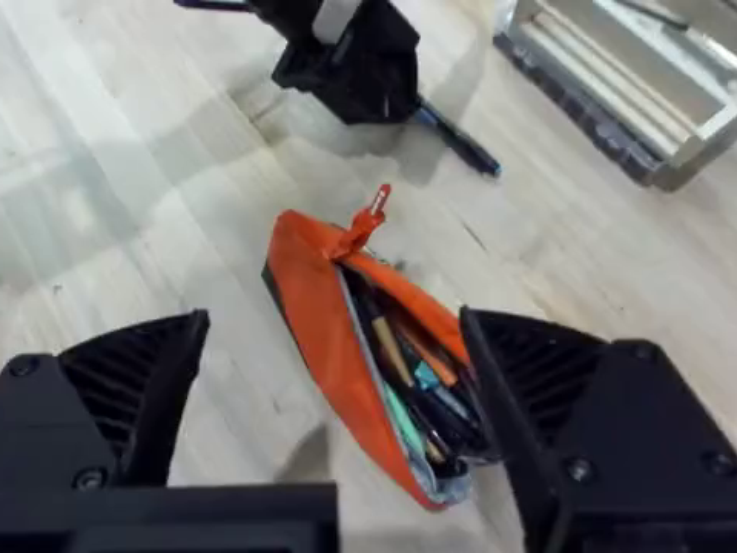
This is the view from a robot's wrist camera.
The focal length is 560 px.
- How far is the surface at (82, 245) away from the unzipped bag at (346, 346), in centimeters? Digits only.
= 27.0
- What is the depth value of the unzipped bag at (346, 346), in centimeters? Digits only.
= 37.2
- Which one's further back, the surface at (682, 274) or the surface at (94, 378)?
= surface at (682, 274)
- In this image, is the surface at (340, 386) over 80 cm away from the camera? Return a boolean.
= False
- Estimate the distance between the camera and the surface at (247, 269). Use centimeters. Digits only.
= 46.8
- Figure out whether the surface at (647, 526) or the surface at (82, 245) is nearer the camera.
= surface at (647, 526)
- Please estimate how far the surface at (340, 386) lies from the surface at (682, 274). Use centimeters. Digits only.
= 28.8
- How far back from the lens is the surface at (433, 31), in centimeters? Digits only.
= 54.1
